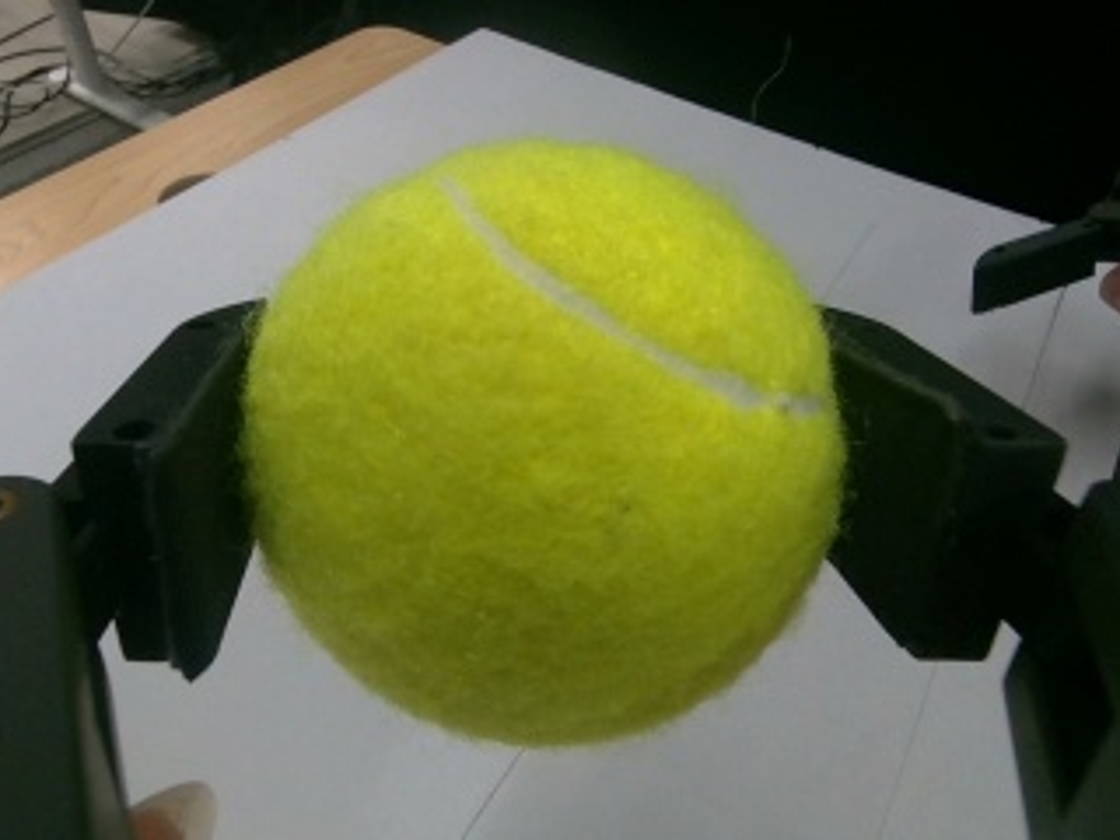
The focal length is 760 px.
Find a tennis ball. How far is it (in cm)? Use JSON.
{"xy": [540, 439], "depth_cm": 7.0}
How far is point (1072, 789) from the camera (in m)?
0.065
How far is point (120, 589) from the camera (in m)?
0.080
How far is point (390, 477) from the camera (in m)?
0.075
